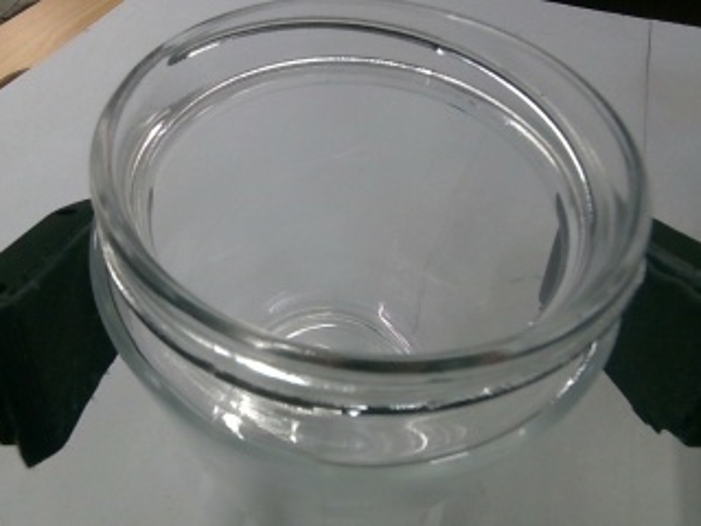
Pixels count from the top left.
Of the two, point (198, 496) and point (51, 296), which is closest to the camera?
Point (51, 296) is closest.
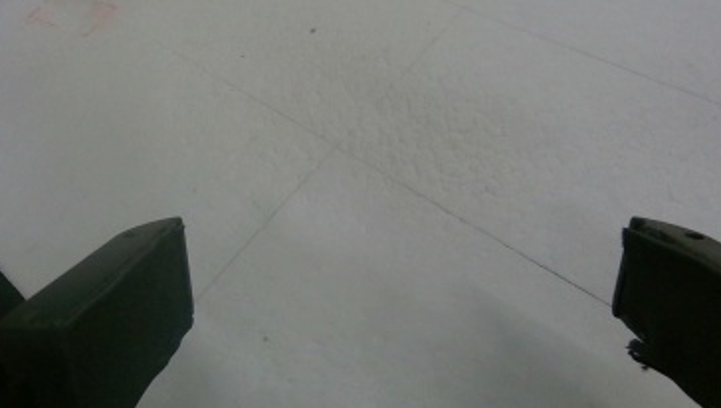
Of the two, point (163, 119) and point (381, 292), which is closest to the camera?
Point (381, 292) is closest.
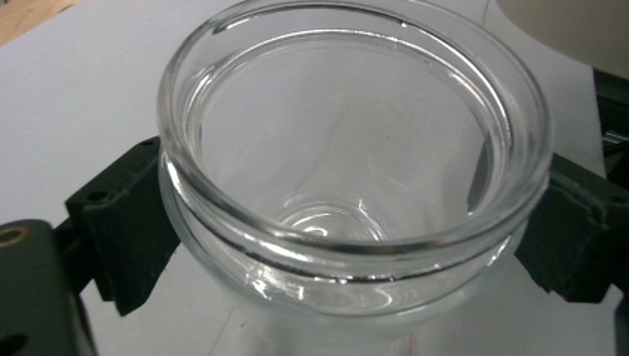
Of the two, point (27, 157) and point (604, 304), which is closest to the camera?
Point (604, 304) is closest.
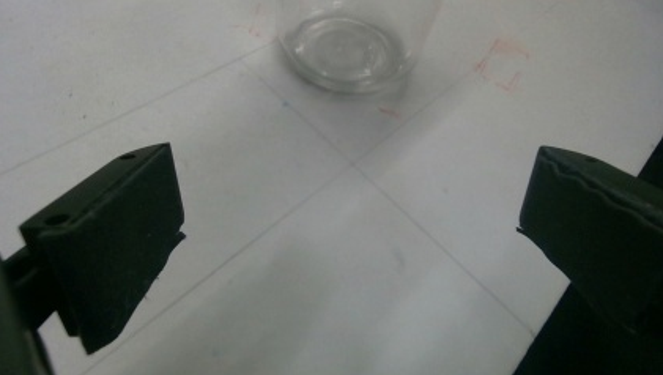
Of the two, point (396, 148) and point (591, 49), which is closest to the camera?
Point (396, 148) is closest.
